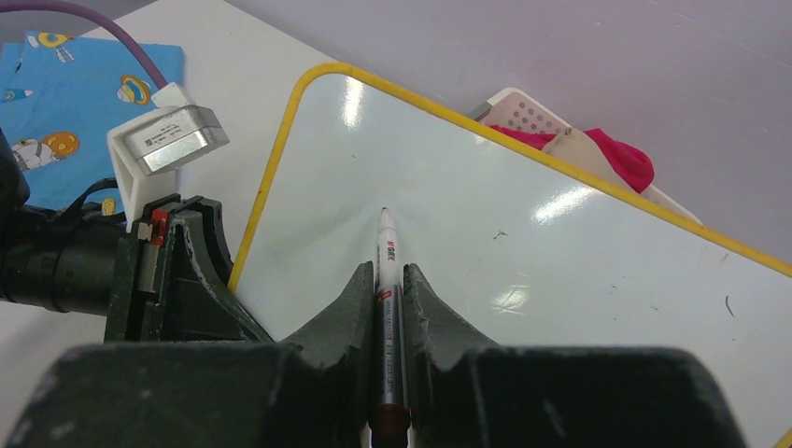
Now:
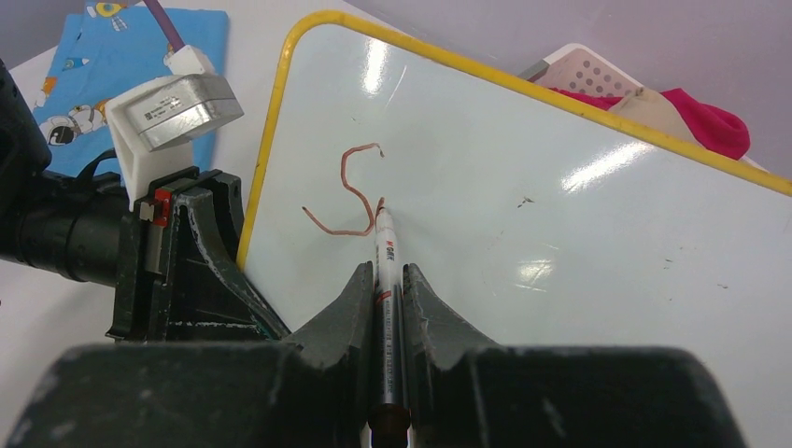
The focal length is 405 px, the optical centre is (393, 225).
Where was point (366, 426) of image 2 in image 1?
on the gripper
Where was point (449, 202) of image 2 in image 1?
[435, 235]
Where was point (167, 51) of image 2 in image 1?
[121, 85]
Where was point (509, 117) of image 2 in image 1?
[485, 164]
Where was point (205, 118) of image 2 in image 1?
moved
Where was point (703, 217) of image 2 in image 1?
[636, 243]
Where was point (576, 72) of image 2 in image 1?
[513, 111]
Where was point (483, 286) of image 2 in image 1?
[464, 307]
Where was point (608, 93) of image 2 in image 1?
[541, 130]
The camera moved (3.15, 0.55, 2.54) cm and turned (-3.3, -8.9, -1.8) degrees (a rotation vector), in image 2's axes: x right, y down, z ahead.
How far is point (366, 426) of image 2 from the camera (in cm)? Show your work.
Same point in image 1: it moves with the camera, so can't triangulate
Depth by eye ≈ 9.3 cm
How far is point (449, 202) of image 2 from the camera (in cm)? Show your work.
Same point in image 1: (435, 235)
Lens distortion: small
Without the rotation = (435, 235) rotated by (3.3, 8.9, 1.8) degrees = (500, 214)
Disparity in x = 500 - 449 = 51 px
Pixels from centre = 500 - 393 = 107 px
Depth = (focal length * move right - pixels from centre * move ahead) / disparity = (405 * 3.15 - 107 * 2.54) / 51 = (1275.75 - 271.78) / 51 = 1003.97 / 51 = 19.7 cm
